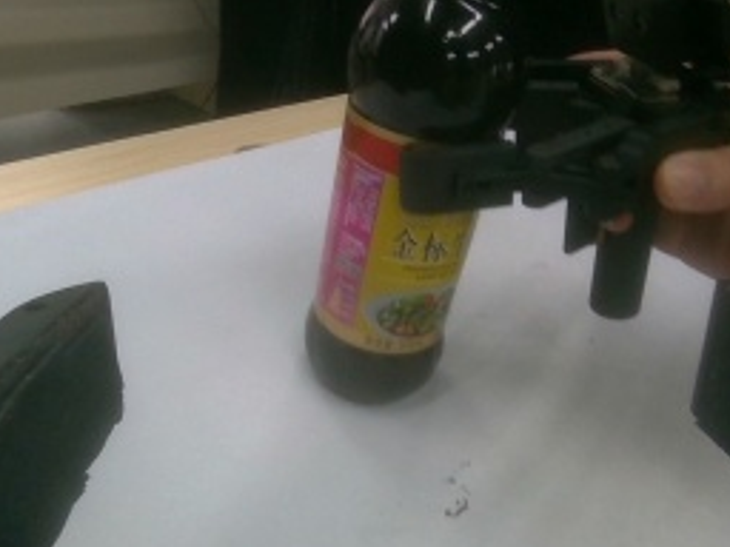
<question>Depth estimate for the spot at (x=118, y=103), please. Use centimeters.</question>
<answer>Its depth is about 217.3 cm.</answer>
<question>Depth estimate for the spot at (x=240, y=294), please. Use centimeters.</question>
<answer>Its depth is about 33.8 cm.</answer>
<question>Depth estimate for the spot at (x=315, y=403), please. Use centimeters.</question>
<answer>Its depth is about 28.3 cm.</answer>
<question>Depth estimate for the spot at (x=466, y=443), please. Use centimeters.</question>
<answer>Its depth is about 28.0 cm.</answer>
